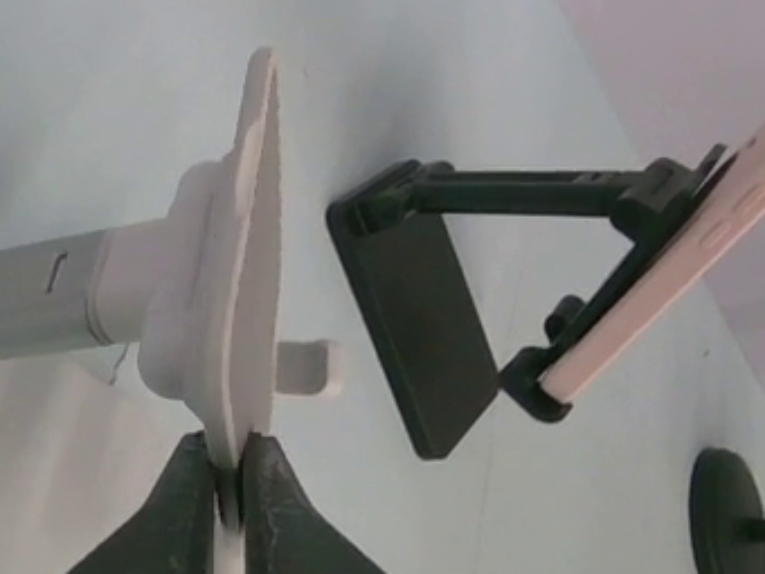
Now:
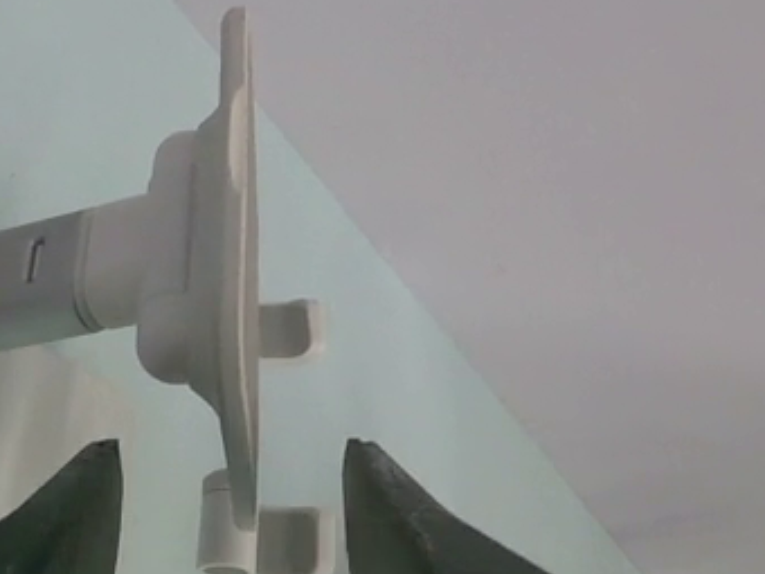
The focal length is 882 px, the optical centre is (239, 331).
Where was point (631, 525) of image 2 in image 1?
[745, 306]
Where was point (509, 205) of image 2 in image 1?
out of view
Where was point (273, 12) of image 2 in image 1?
out of view
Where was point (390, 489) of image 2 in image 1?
on the gripper
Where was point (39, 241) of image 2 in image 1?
moved
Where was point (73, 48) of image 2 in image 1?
out of view
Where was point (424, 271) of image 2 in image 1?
out of view
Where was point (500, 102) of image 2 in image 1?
out of view
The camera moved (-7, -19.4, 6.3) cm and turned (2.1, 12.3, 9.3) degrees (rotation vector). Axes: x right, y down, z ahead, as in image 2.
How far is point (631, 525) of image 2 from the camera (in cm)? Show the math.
Match in image 1: (745, 306)
Lens distortion: small
Corrected for the turn = (745, 306) rotated by (-2.1, -12.3, -9.3) degrees = (511, 280)
Disparity in y = 280 - 525 = -245 px
Pixels from centre = 280 - 331 = -51 px
Depth = (focal length * move down - pixels from centre * move ahead) / disparity = (882 * (-19.4) - (-51) * 6.3) / (-245) = (-17110.8 - (-321.3)) / (-245) = -16789.5 / (-245) = 68.5 cm
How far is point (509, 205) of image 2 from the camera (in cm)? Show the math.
Match in image 1: out of view, so can't triangulate
Depth by eye: about 42.8 cm
